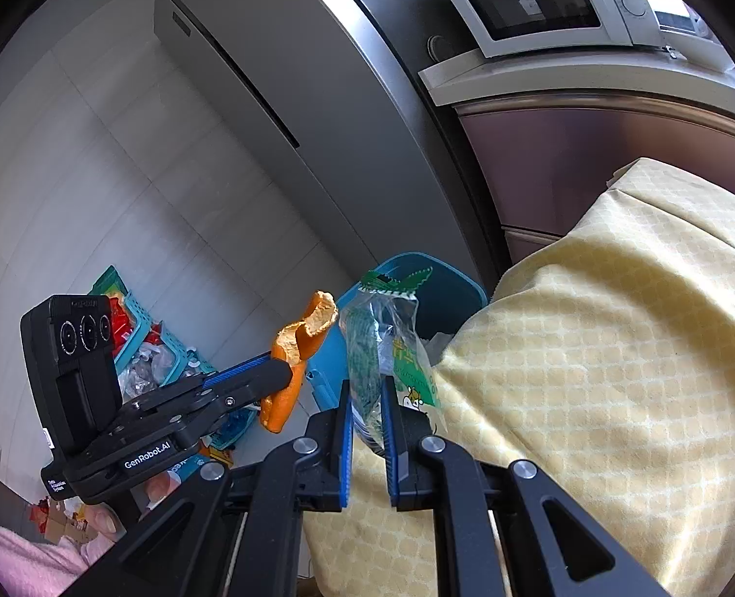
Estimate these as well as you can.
Query: How long would a straight line from the surface at <504, 291> to the pale yellow tablecloth @ <605, 347> be? Tell me briefly.
Result: roughly 9.7 cm
Query: distance camera the pale yellow tablecloth @ <605, 347>
Tell me briefly.
Result: Depth: 12.6 cm.
Query: Depth of the surface at <470, 121> from the viewer? Tell me briefly.
Result: Approximately 49.5 cm.
Query: What depth would a depth sensor at the camera report for the surface at <504, 291>? Tell me briefly.
Result: 21.4 cm.
Query: How distant is the surface at <349, 440> from the surface at <466, 396>? Tell me briefly.
Result: That's roughly 9.8 cm.
